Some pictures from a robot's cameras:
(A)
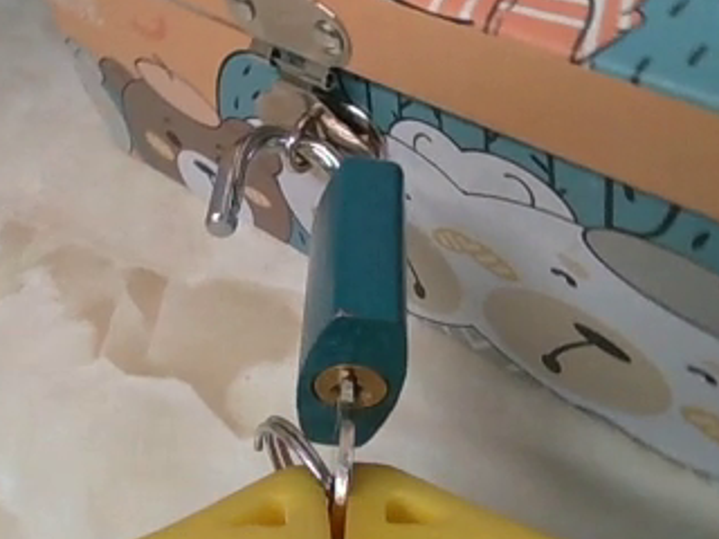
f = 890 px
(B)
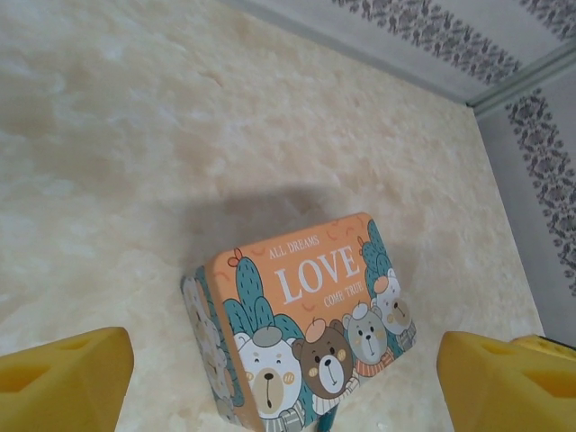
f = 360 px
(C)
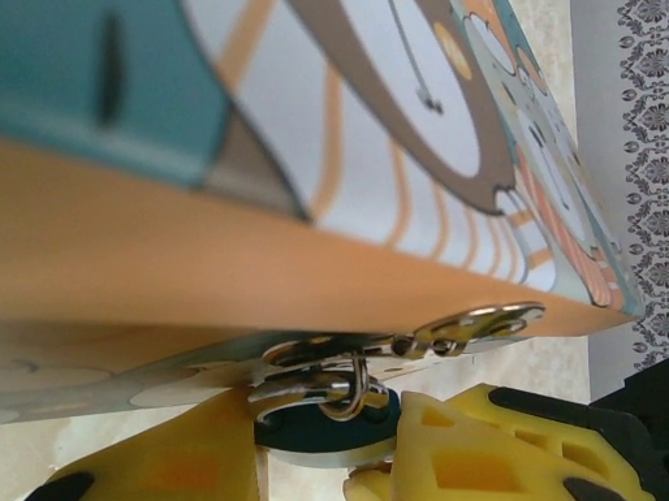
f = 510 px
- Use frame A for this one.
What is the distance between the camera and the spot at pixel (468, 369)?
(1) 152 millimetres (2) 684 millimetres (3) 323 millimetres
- (1)
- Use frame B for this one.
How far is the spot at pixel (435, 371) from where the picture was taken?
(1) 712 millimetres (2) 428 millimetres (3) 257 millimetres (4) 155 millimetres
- (2)
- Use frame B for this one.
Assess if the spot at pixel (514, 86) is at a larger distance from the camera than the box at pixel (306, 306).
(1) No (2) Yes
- (2)
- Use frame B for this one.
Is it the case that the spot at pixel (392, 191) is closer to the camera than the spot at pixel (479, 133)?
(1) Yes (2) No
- (1)
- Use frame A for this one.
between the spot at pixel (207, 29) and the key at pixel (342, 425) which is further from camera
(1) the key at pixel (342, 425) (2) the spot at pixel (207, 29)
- (2)
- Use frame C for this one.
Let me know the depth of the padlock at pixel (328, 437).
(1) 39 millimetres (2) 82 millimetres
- (2)
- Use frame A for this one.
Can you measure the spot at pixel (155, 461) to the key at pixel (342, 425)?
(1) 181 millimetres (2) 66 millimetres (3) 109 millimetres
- (2)
